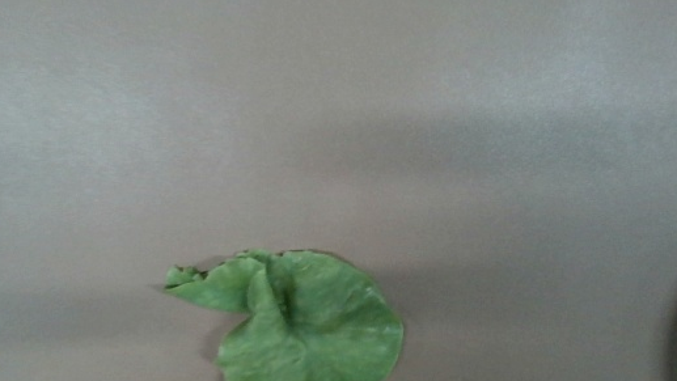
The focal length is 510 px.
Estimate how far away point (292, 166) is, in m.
0.30
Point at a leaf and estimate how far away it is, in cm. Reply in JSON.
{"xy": [321, 337], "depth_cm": 30.9}
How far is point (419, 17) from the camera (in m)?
0.28
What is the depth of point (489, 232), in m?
0.31
